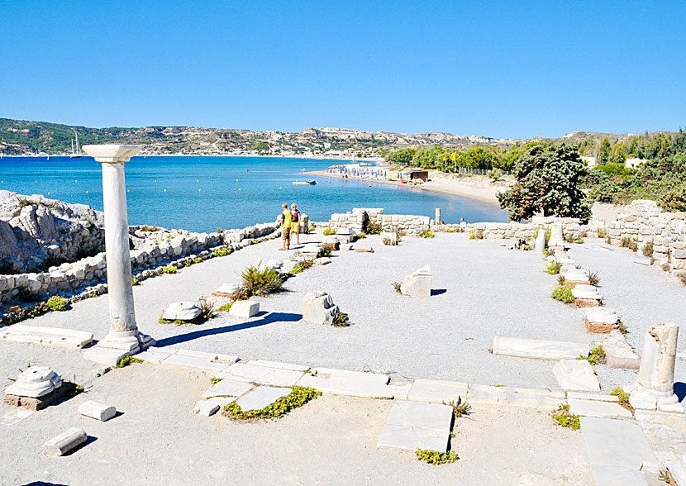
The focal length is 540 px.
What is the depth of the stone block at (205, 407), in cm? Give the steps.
Opposite edges: (195, 405), (218, 411)
Actual span ~ 27.5 cm
Span in pixels = sqrt((218 - 195)**2 + (411 - 405)**2) = 24 px
Depth = focal length * actual span / span in pixels = 540 * 27.5 / 24 = 618.8 cm
